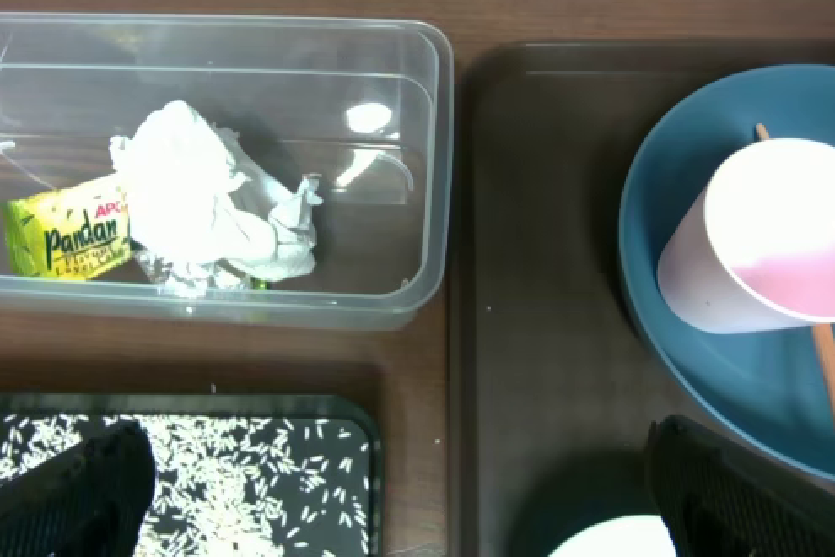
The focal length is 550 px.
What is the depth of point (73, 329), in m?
0.308
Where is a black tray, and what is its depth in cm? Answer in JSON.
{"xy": [562, 387], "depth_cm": 28.1}
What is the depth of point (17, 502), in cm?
6.5
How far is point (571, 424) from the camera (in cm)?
27.5
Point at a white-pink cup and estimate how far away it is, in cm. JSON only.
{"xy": [790, 250], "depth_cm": 25.3}
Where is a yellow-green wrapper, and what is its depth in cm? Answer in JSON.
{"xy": [66, 225], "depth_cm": 30.9}
